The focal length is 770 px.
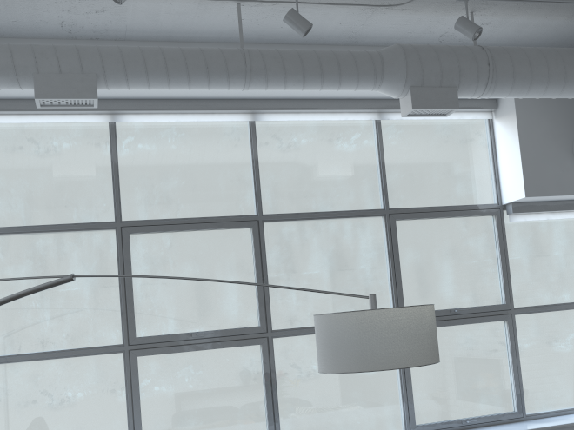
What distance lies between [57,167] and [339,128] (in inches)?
362

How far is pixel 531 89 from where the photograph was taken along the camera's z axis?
4.63 metres

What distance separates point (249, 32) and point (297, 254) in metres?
18.3

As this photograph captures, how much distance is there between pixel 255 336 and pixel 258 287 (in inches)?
12.5

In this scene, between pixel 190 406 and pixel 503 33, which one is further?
pixel 190 406

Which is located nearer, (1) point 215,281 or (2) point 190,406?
(1) point 215,281

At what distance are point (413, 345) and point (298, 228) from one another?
20.0 m

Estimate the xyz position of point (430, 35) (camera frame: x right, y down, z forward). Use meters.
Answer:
(0.94, -1.17, 5.04)

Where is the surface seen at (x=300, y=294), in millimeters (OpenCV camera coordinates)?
(403, 2345, 22767)

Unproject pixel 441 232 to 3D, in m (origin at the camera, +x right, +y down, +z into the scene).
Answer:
(5.20, 0.59, 25.71)

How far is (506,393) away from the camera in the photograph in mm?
24859

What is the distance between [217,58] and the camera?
13.6ft

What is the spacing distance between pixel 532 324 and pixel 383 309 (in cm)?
2492

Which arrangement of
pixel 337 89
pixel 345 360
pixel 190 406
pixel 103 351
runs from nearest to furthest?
pixel 345 360 < pixel 337 89 < pixel 103 351 < pixel 190 406

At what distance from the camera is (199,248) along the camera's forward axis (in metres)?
21.3

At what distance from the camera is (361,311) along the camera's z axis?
252 centimetres

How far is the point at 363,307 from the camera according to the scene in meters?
23.4

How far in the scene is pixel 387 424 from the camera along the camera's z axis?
22.7 metres

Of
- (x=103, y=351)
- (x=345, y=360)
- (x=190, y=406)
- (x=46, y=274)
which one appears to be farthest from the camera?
(x=190, y=406)

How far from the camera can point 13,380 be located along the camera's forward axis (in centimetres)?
1645

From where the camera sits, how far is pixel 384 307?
2405 centimetres

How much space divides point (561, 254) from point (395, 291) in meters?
22.7

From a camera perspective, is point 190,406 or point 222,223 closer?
point 222,223
